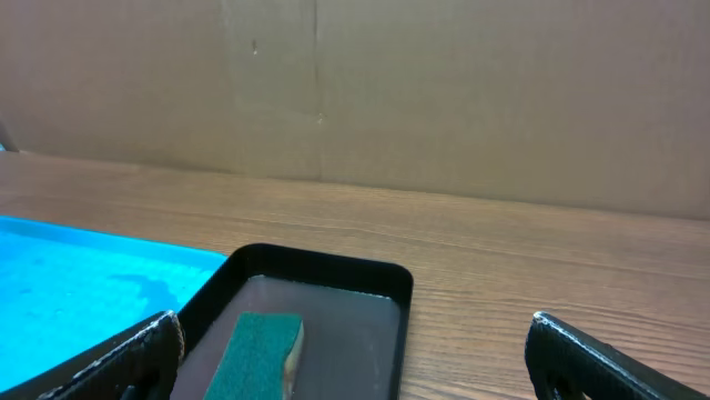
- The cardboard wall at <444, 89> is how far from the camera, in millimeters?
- 543 mm.
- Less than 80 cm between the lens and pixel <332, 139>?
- Yes.
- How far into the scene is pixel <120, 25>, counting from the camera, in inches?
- 23.7 in.
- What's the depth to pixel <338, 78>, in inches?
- 22.3 in.
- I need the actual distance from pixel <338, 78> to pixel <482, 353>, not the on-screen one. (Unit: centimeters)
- 43.3 cm.
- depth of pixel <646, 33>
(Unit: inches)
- 18.1 in.
